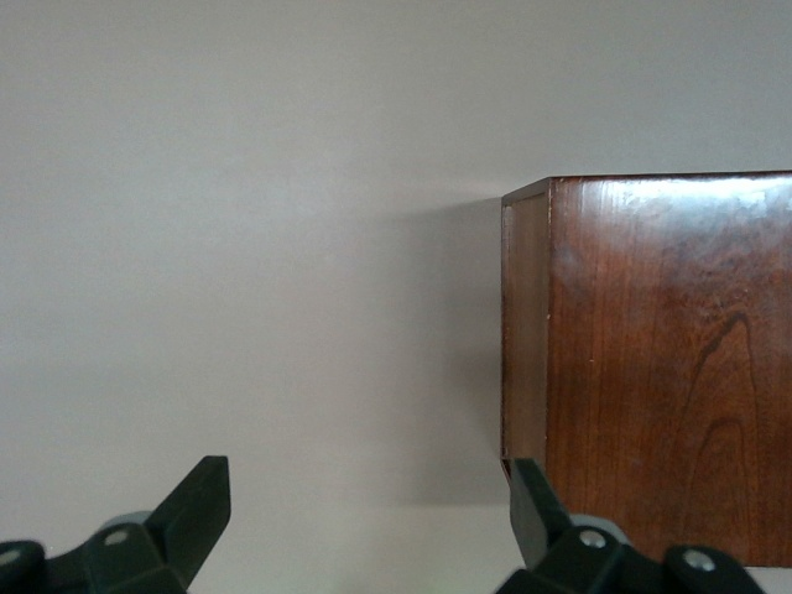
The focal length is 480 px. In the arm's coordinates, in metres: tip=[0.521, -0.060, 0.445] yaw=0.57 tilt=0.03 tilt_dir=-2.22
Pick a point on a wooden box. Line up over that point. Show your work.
Wooden box: pixel (647, 284)
Where the gripper would land: (403, 316)
Offset right in the picture ≈ 0.205 m
Offset up in the picture ≈ 0.051 m
Picture right, in the arm's axes = (cos(yaw), sin(yaw)) = (cos(0.57), sin(0.57)) = (0.842, 0.540)
Picture up, in the arm's axes = (-sin(yaw), cos(yaw)) = (-0.540, 0.842)
Move = offset right × picture right + offset up × picture up = 0.205 × (0.842, 0.540) + 0.051 × (-0.540, 0.842) = (0.145, 0.154) m
Target = tip + move = (0.521, -0.060) + (0.145, 0.154) = (0.666, 0.094) m
Distance to move = √(0.145² + 0.154²) = 0.212 m
Lined up before moving (within 0.02 m)? 0.212 ≥ 0.02, so no
